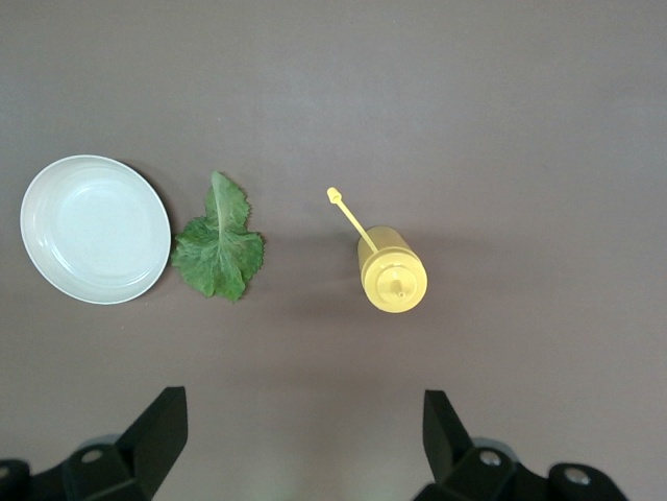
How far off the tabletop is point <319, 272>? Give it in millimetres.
around 0 mm
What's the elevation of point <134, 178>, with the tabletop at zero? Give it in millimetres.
around 15 mm
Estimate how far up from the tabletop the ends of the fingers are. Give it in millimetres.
around 393 mm
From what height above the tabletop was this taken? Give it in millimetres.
around 540 mm
